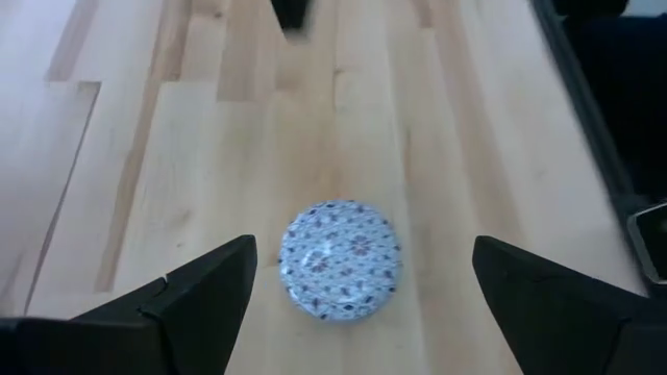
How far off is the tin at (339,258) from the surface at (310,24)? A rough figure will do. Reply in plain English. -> Somewhere around 9in.
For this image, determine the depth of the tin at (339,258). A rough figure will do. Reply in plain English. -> It's about 6in away.
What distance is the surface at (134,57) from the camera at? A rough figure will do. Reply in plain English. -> Around 10in.
